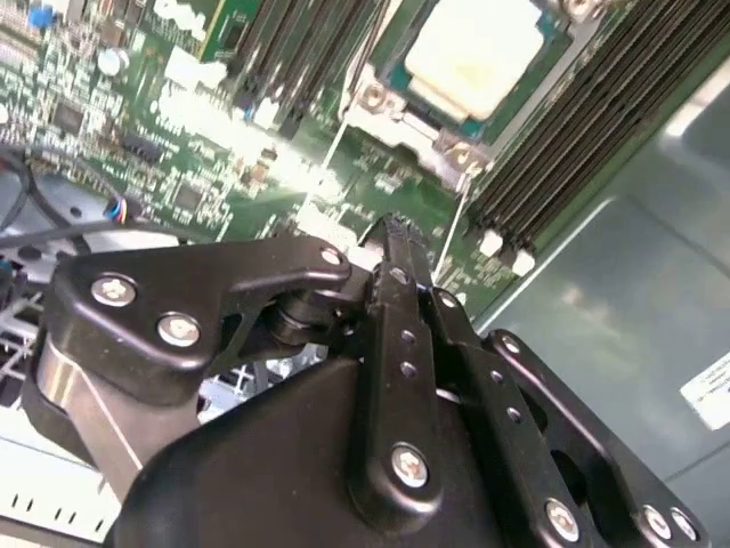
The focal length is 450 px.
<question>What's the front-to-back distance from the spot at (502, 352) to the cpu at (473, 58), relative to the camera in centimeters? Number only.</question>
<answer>6.2</answer>
